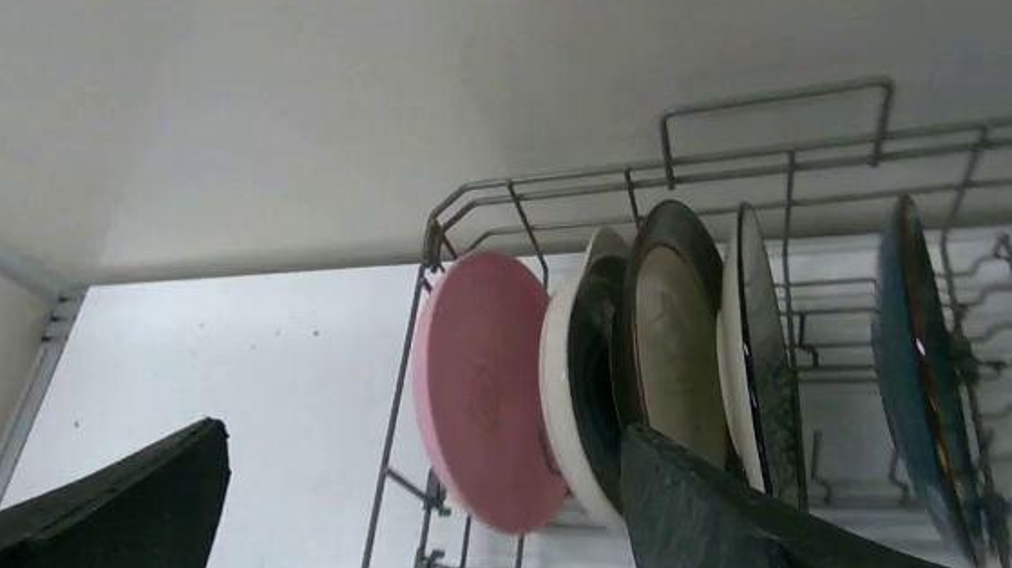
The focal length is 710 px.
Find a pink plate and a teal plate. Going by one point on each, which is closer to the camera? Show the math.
Pink plate: at (484, 393), depth ≈ 50.4 cm
Teal plate: at (922, 398), depth ≈ 31.8 cm
Depths: 31.8 < 50.4
Closer: teal plate
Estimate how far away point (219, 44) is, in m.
0.49
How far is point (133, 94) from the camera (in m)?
0.56
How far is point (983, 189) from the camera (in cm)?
50.5
